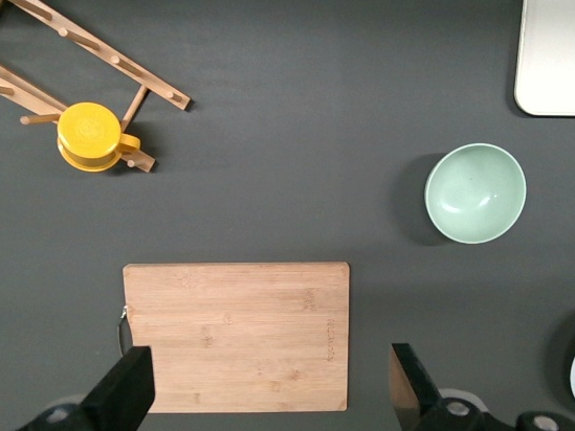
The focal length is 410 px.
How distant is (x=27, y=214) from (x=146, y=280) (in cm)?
19.6

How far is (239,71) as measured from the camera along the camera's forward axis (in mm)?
559

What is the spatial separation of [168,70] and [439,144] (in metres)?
0.39

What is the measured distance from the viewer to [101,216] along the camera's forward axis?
59.5 cm

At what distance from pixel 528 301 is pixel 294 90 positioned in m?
0.48

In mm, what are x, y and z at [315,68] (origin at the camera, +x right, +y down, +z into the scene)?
(39, -202, 557)

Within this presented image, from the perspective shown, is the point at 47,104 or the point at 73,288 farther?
the point at 73,288

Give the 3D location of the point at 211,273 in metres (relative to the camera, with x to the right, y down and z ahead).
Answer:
(-0.111, 0.085, 0.594)

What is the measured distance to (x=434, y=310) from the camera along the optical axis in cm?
61.4

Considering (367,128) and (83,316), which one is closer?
(367,128)

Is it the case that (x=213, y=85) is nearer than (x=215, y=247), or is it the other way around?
(x=213, y=85)

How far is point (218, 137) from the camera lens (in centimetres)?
57.5

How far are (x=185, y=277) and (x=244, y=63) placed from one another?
0.32 meters

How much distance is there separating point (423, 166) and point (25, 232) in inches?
23.13

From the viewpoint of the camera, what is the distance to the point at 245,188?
58.6cm

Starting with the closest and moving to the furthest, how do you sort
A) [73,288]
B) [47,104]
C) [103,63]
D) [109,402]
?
1. [109,402]
2. [47,104]
3. [103,63]
4. [73,288]

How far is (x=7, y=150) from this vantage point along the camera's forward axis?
581 millimetres

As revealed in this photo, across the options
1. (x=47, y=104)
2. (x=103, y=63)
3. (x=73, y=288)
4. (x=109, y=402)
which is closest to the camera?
(x=109, y=402)

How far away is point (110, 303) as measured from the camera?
24.31 inches

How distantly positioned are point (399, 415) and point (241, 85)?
0.50 m

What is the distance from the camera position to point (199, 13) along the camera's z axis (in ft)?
1.79

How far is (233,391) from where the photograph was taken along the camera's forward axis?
625 mm

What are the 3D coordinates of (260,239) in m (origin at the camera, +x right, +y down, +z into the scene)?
(-0.040, 0.035, 0.598)
